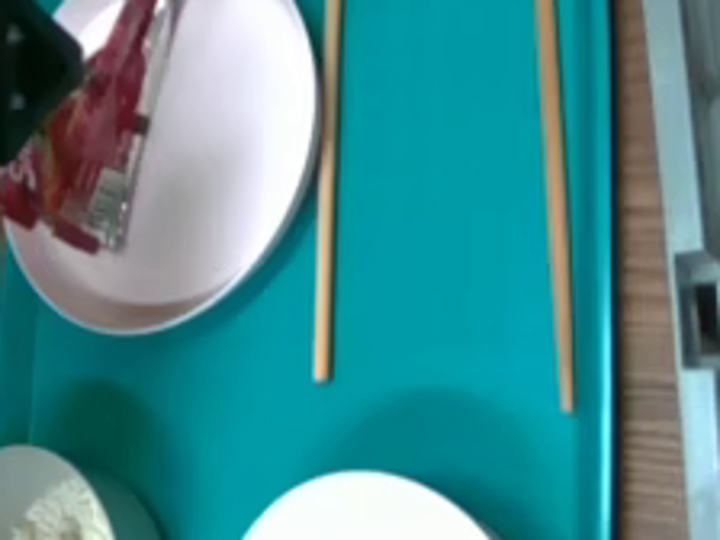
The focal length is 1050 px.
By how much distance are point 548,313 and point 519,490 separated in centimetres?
6.4

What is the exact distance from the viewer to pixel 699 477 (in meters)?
0.258

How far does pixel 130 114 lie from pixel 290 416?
0.162 metres

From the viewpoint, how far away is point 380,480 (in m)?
0.356

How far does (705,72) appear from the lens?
0.302 meters

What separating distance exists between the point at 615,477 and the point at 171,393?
0.659 ft

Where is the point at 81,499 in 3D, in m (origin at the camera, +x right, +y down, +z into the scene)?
(-0.129, 0.106, 0.471)

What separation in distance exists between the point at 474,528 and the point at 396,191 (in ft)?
0.477

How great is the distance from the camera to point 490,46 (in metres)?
0.415

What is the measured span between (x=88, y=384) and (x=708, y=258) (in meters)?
0.313

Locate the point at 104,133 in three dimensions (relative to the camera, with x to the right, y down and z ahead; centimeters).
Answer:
(-11.9, -6.3, 47.4)

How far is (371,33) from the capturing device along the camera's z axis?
0.443 meters

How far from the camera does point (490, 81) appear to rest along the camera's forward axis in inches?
16.25

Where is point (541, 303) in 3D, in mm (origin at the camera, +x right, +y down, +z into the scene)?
(65, 12, 389)

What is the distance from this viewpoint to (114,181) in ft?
1.579

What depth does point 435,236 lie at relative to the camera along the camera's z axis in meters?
0.414

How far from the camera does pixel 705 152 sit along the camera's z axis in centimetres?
29.0

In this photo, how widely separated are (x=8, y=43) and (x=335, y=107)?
16.4 cm
